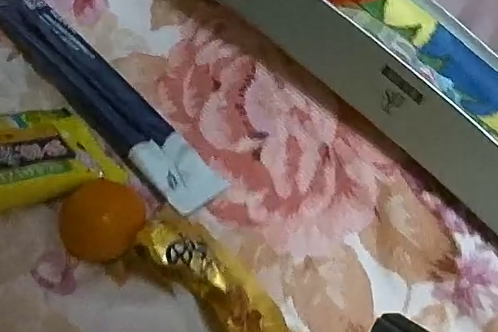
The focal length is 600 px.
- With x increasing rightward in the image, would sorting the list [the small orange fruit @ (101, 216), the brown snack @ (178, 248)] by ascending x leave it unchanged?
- Yes.
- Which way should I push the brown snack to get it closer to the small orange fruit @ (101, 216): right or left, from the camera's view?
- Left.
